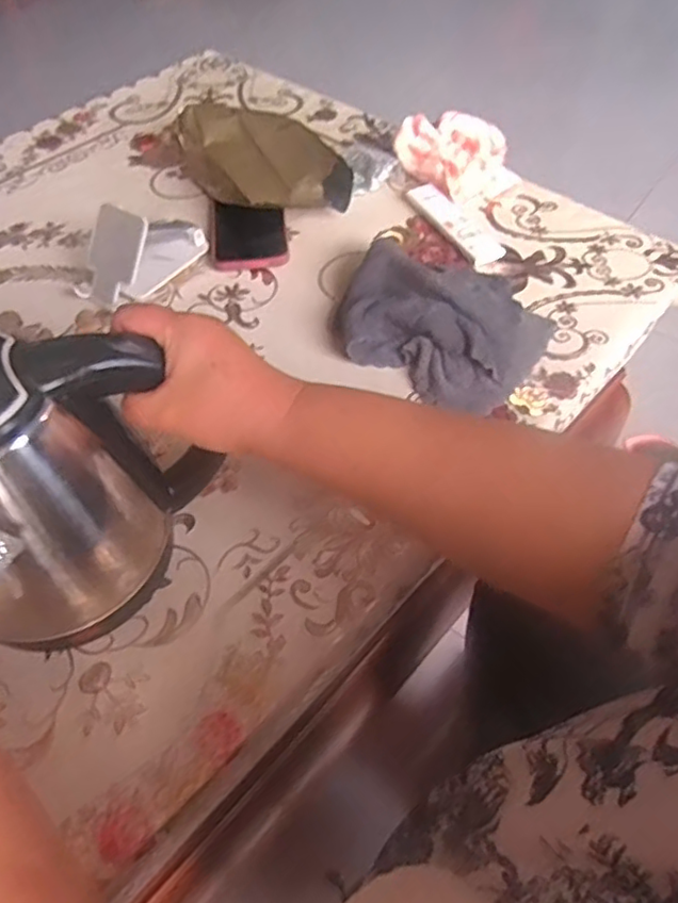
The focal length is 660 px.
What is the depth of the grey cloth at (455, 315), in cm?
60.8
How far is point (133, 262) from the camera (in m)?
0.624
